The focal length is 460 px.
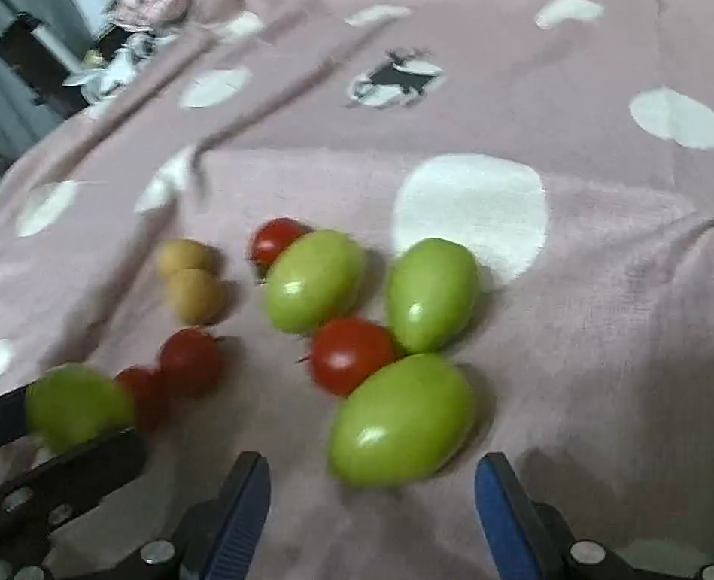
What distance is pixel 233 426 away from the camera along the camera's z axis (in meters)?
0.176

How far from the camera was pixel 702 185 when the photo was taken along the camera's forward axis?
0.627 feet

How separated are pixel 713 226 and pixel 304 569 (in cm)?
19.8

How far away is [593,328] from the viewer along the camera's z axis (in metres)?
0.153

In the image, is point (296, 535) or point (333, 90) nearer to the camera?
point (296, 535)

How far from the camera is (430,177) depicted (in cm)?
20.1

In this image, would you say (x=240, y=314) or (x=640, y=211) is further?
(x=240, y=314)

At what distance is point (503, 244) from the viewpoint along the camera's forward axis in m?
0.190

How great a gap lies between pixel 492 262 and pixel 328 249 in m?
0.070

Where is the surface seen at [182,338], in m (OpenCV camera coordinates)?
(-0.073, 0.019, 0.183)

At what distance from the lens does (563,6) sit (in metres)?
0.343

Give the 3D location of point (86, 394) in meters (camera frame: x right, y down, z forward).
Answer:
(-0.089, 0.032, 0.130)

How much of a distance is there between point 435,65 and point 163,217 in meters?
0.226

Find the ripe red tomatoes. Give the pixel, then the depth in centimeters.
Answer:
(348, 353), 15.8 centimeters

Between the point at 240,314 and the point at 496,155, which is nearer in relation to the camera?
the point at 240,314

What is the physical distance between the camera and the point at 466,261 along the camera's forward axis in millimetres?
164

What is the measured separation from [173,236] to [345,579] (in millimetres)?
199

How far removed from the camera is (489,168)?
190 mm
